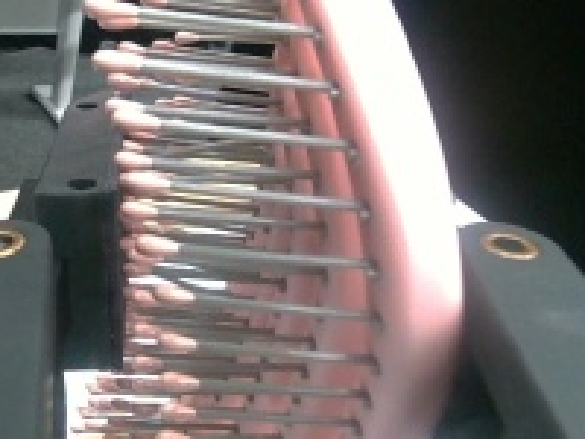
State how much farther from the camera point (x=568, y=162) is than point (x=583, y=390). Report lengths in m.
about 1.14 m

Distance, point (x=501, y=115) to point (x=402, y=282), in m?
about 1.29 m

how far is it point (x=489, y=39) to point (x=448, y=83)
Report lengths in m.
about 0.12 m

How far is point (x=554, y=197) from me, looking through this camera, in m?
about 1.24 m

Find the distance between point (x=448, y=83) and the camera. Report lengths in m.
about 1.37 m

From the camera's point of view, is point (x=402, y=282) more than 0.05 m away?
yes

